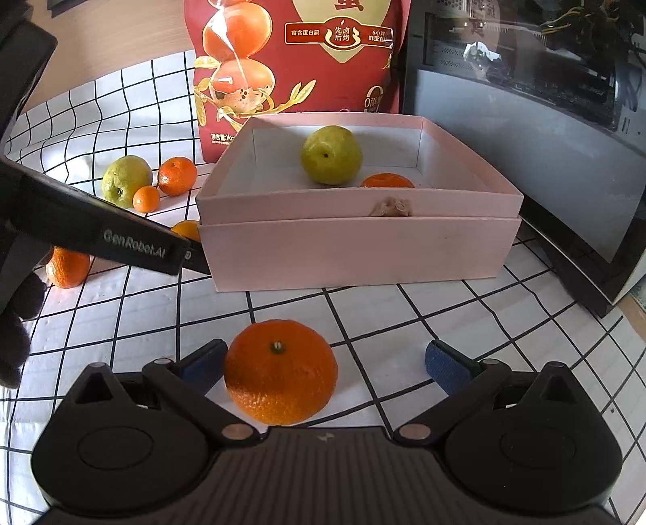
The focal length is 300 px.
> For the point at 522,337 and the point at 550,378, how much farther from the camera is the first? Give it in millimeters. No need to be exact.
approximately 91 mm
> For the point at 199,88 and the point at 190,282, how much farther from the camera is the first? Give it in millimeters. No need to be exact.
approximately 98 mm
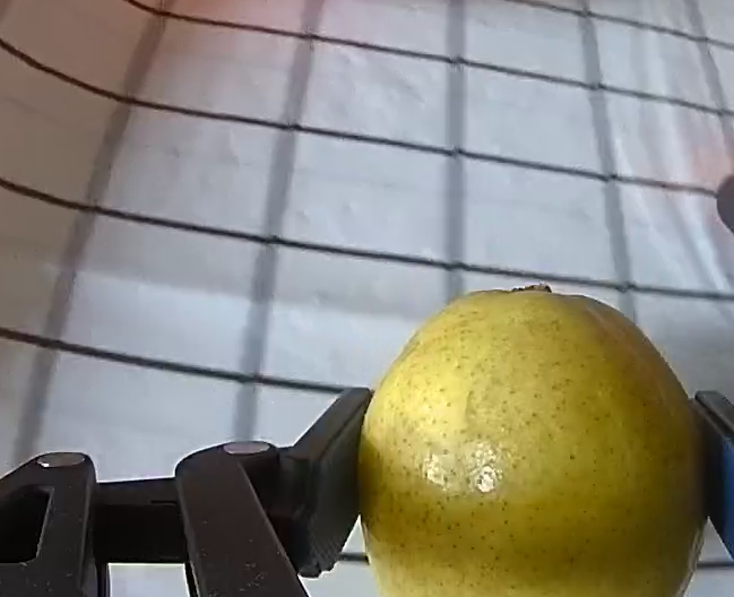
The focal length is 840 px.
> For the point at 538,53 and the point at 11,67, how much farther from the camera is the first? Give it in millimeters. No need to be exact.
approximately 56 mm
